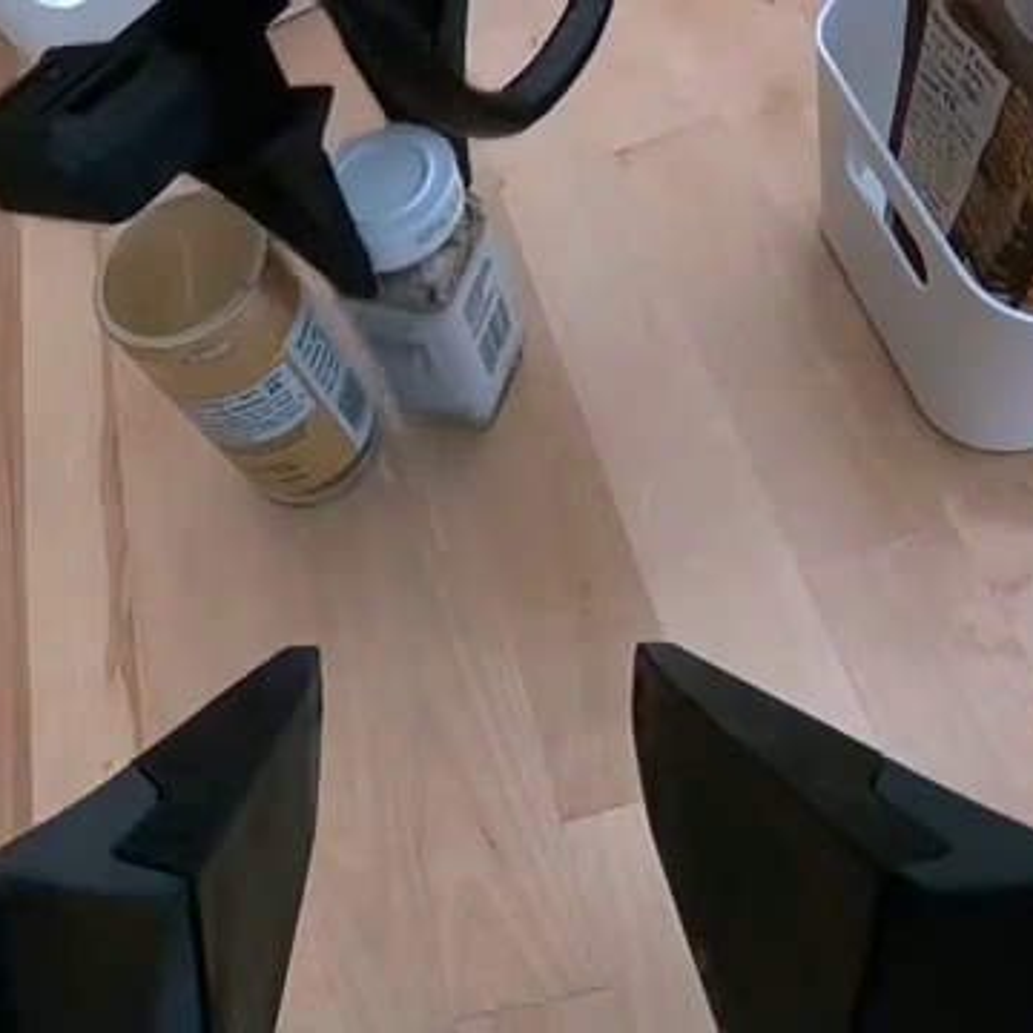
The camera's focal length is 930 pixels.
Jaw opening for the lid at pixel (394, 162), in millimetres? 32 mm.
Estimate depth: the lid at pixel (394, 162). Answer in millimetres. 267 mm.
